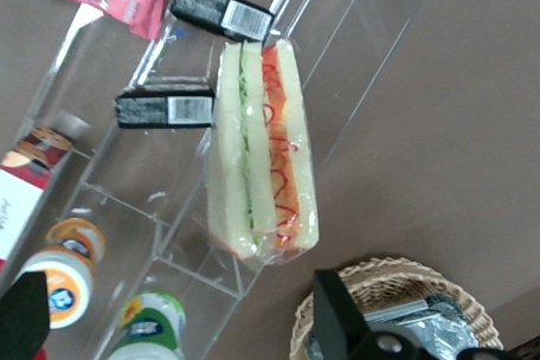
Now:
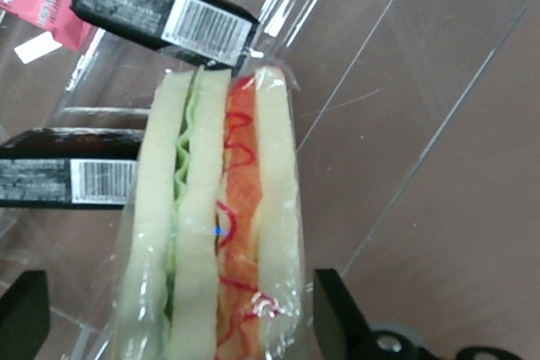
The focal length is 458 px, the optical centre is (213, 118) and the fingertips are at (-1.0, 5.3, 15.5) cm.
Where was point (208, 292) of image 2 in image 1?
[264, 142]
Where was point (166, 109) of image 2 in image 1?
[230, 63]
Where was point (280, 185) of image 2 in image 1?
[294, 95]
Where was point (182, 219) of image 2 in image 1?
[247, 112]
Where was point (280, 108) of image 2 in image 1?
[291, 60]
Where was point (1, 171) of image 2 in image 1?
[127, 105]
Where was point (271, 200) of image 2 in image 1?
[291, 101]
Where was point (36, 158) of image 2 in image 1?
[147, 97]
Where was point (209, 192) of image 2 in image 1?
[258, 100]
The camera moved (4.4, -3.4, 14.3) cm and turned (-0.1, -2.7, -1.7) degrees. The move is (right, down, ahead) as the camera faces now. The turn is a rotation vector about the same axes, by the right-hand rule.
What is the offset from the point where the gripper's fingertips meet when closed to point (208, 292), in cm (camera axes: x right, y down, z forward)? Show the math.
Same point in image 1: (264, 142)
Lens distortion: small
Without the rotation = (264, 142) rotated by (0.1, 2.7, 1.7) degrees = (285, 143)
Shift in y = 143 − 292 = -149 px
Pixels from centre = 143 − 118 = 25 px
Depth = (focal length × move down − pixels from centre × move ahead) ÷ shift = (458 × (-3.4) − 25 × 14.3) ÷ (-149) = (-1557.2 − 357.5) ÷ (-149) = -1914.7 ÷ (-149) = 12.9 cm
Right of the camera = (x − centre x) × depth ÷ focal length = (208 − 213) × 12.9 ÷ 458 = -0.1 cm
Down from the camera = (y − centre y) × depth ÷ focal length = (292 − 118) × 12.9 ÷ 458 = 4.9 cm
Offset = (right, down, depth) − fingertips = (-0.1, 4.9, 12.9) − (-1.0, 5.3, 15.5) = (0.9, -0.4, -2.6) cm
Between the fingers? maybe
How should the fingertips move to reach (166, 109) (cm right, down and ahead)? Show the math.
Same point in image 1: (230, 63)
Lens distortion: small
Without the rotation = (230, 63) rotated by (0.1, 2.7, 1.7) degrees = (253, 63)
Shift in x = 253 − 166 = 87 px
Pixels from centre = 253 − 213 = 40 px
Depth = (focal length × move right − pixels from centre × move ahead) ÷ shift = (458 × 4.4 − 40 × 14.3) ÷ 87 = (2015.2 − 572) ÷ 87 = 1443.2 ÷ 87 = 16.6 cm
Right of the camera = (x − centre x) × depth ÷ focal length = (166 − 213) × 16.6 ÷ 458 = -1.7 cm
Down from the camera = (y − centre y) × depth ÷ focal length = (109 − 118) × 16.6 ÷ 458 = -0.3 cm
Offset = (right, down, depth) − fingertips = (-1.7, -0.3, 16.6) − (-1.0, 5.3, 15.5) = (-0.7, -5.6, 1.1) cm
Between the fingers? no
